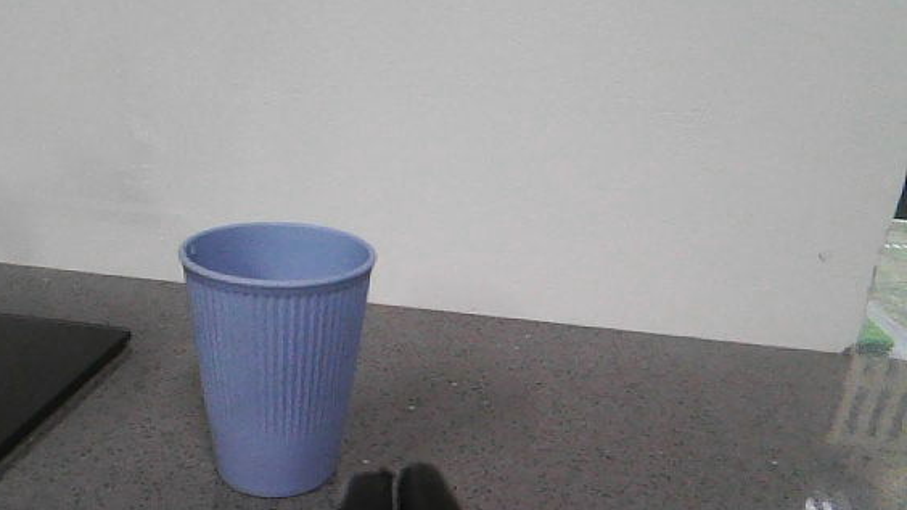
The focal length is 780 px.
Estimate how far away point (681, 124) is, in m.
0.51
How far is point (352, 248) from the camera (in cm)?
35.4
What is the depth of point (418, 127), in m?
0.53
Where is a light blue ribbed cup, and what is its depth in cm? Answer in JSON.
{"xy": [275, 288], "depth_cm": 29.5}
